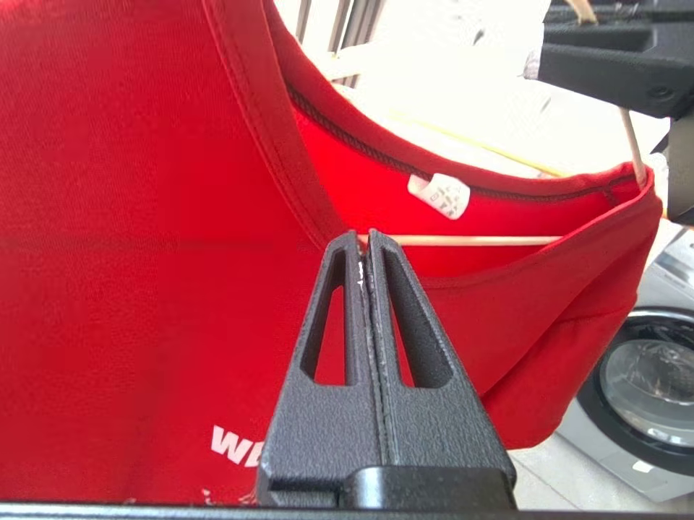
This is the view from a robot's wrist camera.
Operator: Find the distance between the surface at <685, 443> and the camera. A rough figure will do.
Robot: Estimated at 1.3 m.
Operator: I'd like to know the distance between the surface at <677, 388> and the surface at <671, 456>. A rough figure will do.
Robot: Roughly 0.2 m in a straight line.
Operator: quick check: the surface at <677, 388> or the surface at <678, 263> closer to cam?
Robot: The surface at <678, 263> is the nearer one.
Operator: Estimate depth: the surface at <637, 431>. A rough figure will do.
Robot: It's about 1.4 m away.
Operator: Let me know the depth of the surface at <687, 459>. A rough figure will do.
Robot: 1.3 m or so.
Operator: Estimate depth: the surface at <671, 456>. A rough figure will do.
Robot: Looks like 1.3 m.
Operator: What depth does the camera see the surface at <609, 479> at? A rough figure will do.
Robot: Approximately 1.6 m.
